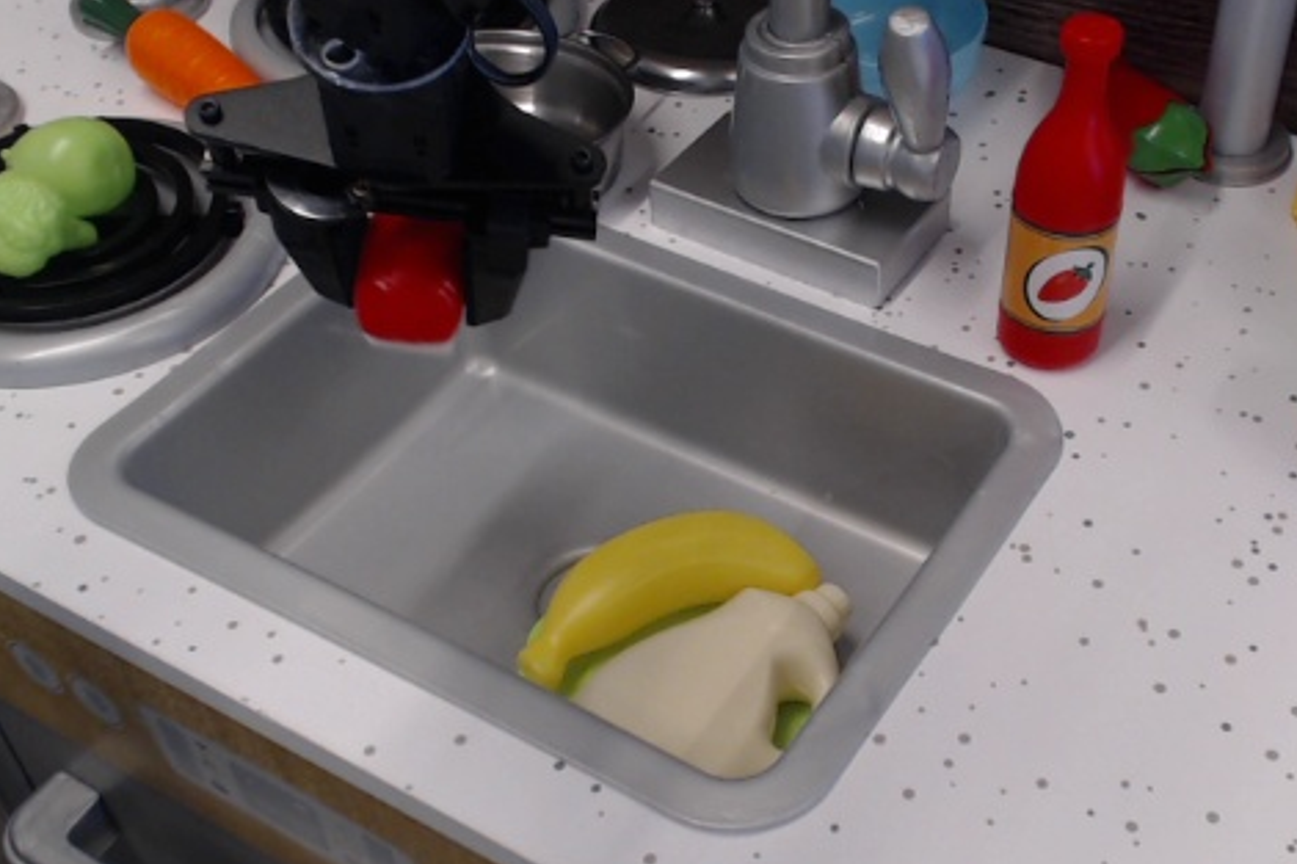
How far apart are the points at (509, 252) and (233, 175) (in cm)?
7.3
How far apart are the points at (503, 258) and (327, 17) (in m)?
0.087
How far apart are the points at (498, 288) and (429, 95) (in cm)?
7.9
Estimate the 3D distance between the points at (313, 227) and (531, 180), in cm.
6.1
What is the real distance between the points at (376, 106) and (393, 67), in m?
0.021
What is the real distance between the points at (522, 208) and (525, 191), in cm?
0.4
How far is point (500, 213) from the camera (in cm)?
43.3
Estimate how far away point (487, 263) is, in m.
0.445
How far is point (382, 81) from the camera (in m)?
0.374
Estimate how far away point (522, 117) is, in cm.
42.9
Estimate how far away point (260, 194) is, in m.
0.426
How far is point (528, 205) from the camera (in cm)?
43.5
